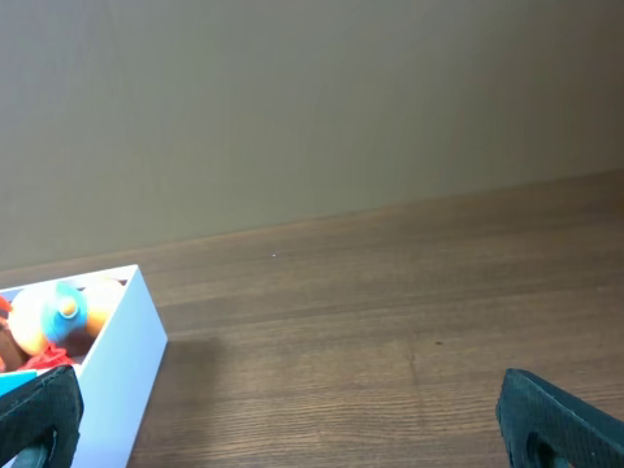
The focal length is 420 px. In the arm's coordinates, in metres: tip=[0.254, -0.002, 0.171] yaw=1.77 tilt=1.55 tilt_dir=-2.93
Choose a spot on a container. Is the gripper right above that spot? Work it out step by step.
Container: pixel (122, 345)
Spot straight below the gripper: below the picture
Error right in the picture ≈ -0.160 m
Error up in the picture ≈ 0.185 m
Picture right, in the arm's axes = (cos(yaw), sin(yaw)) = (cos(1.77), sin(1.77)) = (-0.198, 0.980)
Picture up, in the arm's axes = (-sin(yaw), cos(yaw)) = (-0.980, -0.198)
Move = error right · picture right + error up · picture up = -0.160 · (-0.198, 0.980) + 0.185 · (-0.980, -0.198) = (-0.150, -0.193) m
Target = tip + move = (0.254, -0.002) + (-0.150, -0.193) = (0.104, -0.195) m
Distance to move = √((-0.150)² + (-0.193)²) = 0.244 m
Lined up (within 0.02 m)? 0.244 ≥ 0.02, so no
